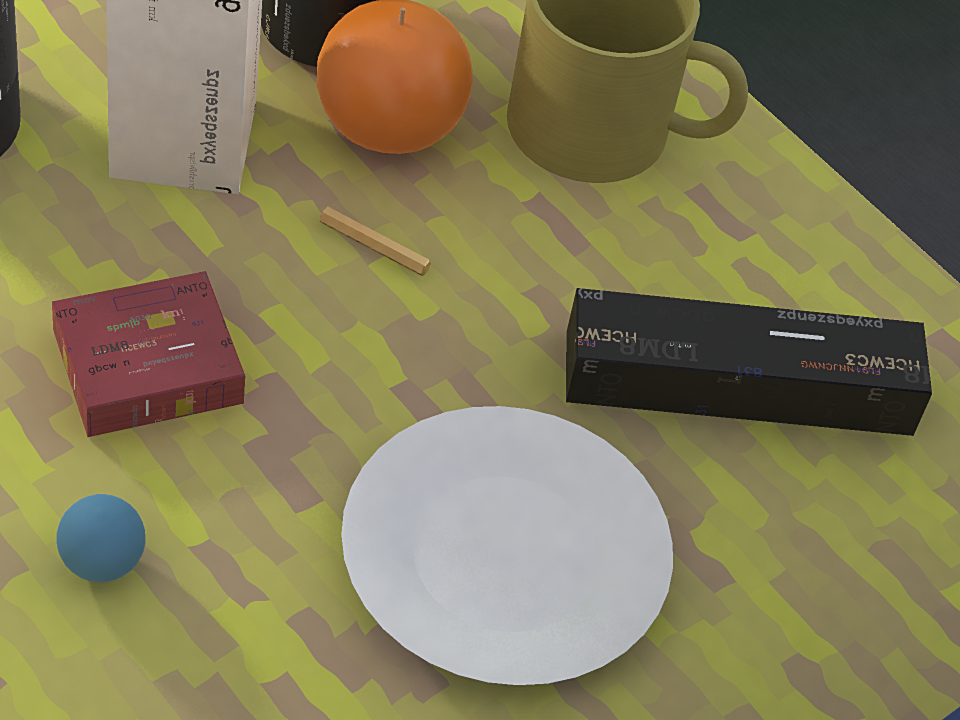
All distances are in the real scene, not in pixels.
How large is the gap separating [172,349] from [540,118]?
246 mm

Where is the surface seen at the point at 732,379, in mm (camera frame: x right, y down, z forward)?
(124, 10, 1115)

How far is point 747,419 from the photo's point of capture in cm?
114.0

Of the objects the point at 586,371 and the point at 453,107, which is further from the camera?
the point at 453,107

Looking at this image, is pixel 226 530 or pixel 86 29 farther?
pixel 86 29

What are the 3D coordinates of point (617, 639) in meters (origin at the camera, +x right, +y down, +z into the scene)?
(0.063, 0.127, 1.035)

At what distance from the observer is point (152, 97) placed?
3.749ft

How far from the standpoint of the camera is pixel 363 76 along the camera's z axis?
117.1 centimetres

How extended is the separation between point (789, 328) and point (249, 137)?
0.309 m

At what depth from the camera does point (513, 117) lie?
123.6 centimetres

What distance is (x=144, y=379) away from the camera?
1.083 metres

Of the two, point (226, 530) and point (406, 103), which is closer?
point (226, 530)

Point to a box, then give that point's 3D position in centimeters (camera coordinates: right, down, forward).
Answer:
(746, 362), at (13.1, 0.1, 111.6)

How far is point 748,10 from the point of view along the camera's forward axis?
8.644 ft

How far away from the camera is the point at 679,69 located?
1.192m

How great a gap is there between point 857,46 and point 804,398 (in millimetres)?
1565

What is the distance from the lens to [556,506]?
3.573ft

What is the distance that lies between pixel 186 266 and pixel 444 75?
0.166 m
